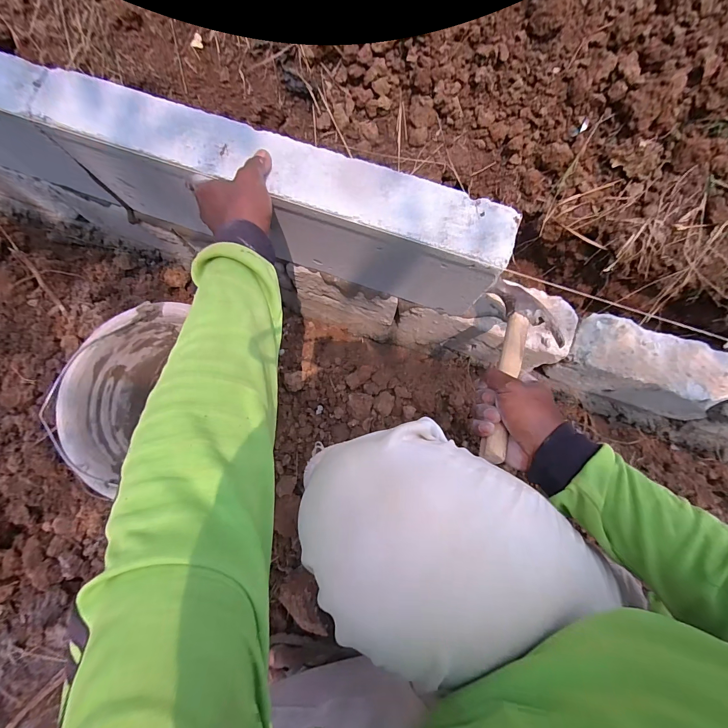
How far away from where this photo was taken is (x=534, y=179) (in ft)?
1.78

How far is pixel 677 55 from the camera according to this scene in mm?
475

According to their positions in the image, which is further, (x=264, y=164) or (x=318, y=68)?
(x=318, y=68)

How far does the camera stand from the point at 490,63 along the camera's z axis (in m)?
0.52

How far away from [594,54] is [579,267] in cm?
30.4

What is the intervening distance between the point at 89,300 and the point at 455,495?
2.528ft

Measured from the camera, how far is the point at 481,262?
1.304ft

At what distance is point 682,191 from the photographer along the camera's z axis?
527 mm

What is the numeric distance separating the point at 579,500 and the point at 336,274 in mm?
454

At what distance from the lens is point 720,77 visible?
0.47 meters

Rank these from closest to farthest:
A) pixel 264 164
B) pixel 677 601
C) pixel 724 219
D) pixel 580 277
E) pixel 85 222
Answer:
pixel 677 601, pixel 264 164, pixel 724 219, pixel 580 277, pixel 85 222

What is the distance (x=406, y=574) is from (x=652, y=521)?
0.24 m

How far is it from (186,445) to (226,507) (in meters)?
0.05

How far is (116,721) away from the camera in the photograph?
147 mm

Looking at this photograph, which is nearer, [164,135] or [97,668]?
[97,668]

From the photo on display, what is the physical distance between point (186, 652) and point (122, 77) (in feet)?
2.79

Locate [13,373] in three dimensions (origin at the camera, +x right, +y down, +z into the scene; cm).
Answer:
(-65.7, 1.9, 66.1)

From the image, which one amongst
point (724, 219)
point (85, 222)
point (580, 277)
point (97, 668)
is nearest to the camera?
point (97, 668)

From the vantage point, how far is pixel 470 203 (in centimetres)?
40.4

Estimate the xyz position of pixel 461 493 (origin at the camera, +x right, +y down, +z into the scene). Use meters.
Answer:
(0.063, 0.084, 0.230)

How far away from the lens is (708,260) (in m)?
0.54

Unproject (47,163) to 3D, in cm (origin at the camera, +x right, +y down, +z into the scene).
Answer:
(-50.8, -32.1, 56.6)

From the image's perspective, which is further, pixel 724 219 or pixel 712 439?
pixel 712 439
